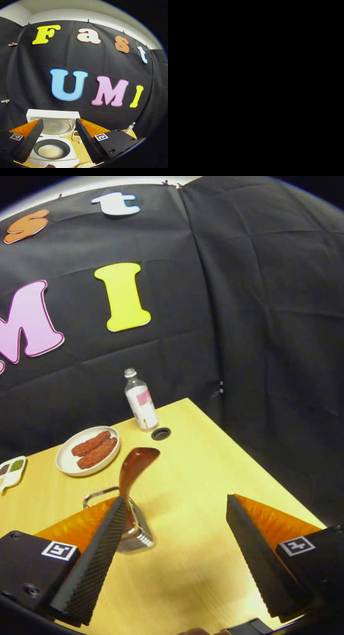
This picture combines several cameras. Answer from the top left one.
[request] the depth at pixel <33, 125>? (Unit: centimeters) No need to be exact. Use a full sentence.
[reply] Pixel <33, 125> has a depth from the camera of 9 cm.
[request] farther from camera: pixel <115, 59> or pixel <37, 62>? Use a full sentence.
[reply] Of the two, pixel <115, 59> and pixel <37, 62>, the farther is pixel <115, 59>.
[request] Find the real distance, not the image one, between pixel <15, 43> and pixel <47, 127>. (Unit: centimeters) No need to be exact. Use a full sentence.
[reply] distance from pixel <15, 43> to pixel <47, 127> is roughly 102 cm
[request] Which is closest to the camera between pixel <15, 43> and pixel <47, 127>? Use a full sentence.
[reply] Weighing pixel <15, 43> against pixel <47, 127> for camera distance, the nearer is pixel <47, 127>.
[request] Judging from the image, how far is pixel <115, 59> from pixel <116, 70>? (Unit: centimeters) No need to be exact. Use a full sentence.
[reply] As the crow flies, pixel <115, 59> to pixel <116, 70> is 13 cm.
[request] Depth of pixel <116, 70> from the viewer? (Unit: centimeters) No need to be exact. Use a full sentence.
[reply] The distance between the lens and pixel <116, 70> is 71 cm.
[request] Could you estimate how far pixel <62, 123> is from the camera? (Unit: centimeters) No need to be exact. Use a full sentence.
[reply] Looking through the camera, pixel <62, 123> is about 27 cm away.
